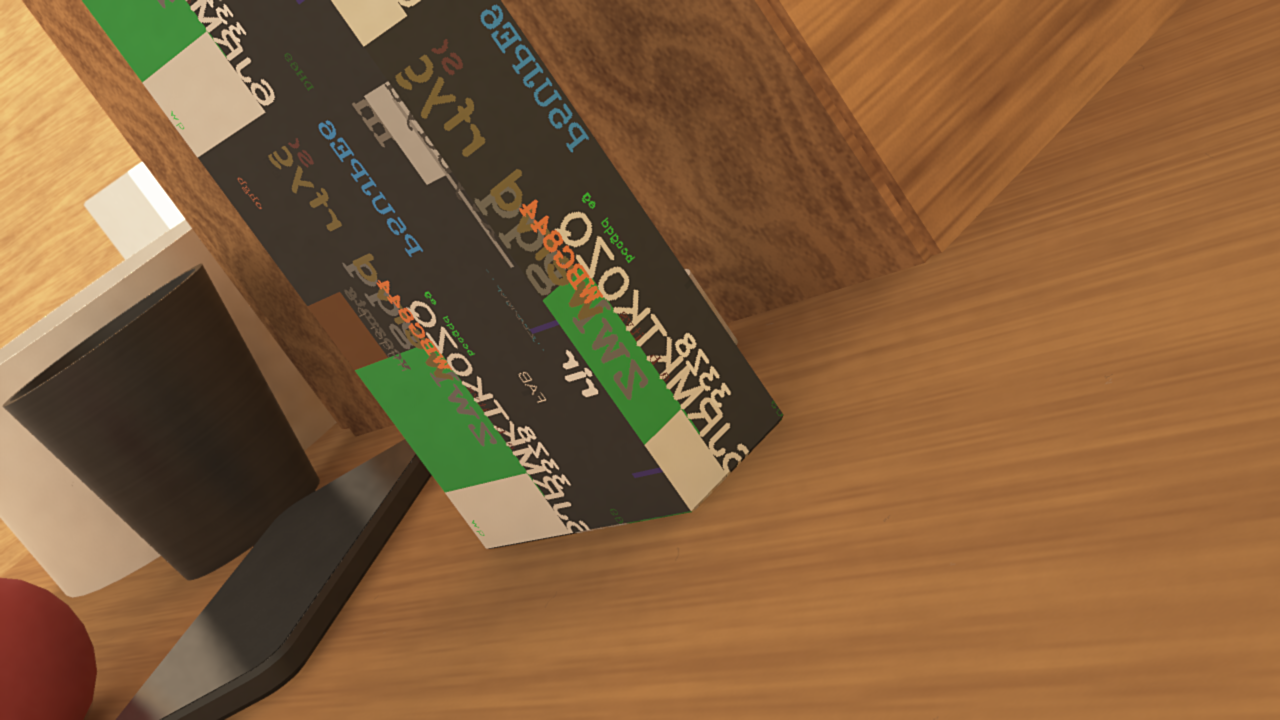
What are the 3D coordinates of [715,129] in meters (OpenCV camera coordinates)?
(0.019, -0.058, 0.495)

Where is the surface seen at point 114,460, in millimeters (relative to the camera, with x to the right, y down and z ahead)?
(-175, 34, 653)

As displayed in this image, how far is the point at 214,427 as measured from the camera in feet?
2.156

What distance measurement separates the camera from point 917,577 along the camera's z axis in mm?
320

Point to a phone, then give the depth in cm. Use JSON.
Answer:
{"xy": [283, 594], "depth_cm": 54.1}

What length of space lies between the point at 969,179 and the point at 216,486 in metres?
0.298

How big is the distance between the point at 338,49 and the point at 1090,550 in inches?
7.45

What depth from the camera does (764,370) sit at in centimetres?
47.8

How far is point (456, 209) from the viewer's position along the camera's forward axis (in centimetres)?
40.4

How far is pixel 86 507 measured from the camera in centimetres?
75.6

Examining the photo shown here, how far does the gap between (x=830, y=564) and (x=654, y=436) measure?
77mm

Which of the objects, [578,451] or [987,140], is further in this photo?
[987,140]

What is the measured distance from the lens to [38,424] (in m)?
0.654

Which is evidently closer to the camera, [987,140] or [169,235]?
[987,140]

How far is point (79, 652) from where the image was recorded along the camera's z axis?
572mm

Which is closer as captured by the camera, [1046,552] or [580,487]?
[1046,552]

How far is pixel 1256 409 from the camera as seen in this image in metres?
0.299

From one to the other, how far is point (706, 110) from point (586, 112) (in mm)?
44
